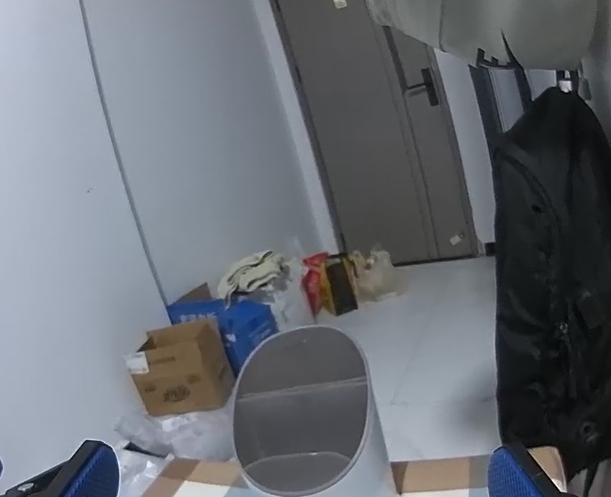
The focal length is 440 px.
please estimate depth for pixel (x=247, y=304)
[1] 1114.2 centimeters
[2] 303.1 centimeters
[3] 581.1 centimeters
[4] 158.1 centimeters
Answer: 4
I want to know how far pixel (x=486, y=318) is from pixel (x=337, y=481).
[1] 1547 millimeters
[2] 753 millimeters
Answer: 1
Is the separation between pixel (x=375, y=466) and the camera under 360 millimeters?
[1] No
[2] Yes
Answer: 2
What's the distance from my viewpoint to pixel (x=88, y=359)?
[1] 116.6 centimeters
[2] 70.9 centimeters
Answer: 1
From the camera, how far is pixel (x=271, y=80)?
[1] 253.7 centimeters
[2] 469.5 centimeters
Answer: 1
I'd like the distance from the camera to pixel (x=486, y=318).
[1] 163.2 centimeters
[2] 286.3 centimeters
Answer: 1
